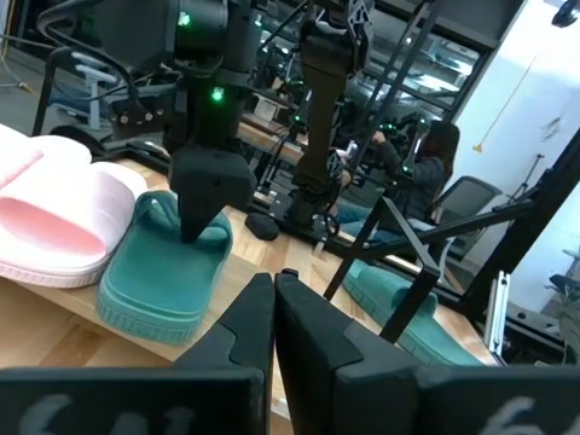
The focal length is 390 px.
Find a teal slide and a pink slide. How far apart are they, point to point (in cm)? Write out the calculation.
Teal slide: at (162, 273), depth ~ 29.9 cm
Pink slide: at (44, 239), depth ~ 29.0 cm
Gap in the image plane ~ 9.1 cm
Depth gap = 29.9 - 29.0 = 0.9 cm
Straight-line distance = sqrt(gap in the image plane**2 + depth gap**2) = sqrt(9.1**2 + 0.9**2) = 9.1 cm
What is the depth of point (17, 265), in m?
0.26
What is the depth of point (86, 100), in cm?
242.3
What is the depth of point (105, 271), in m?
0.28
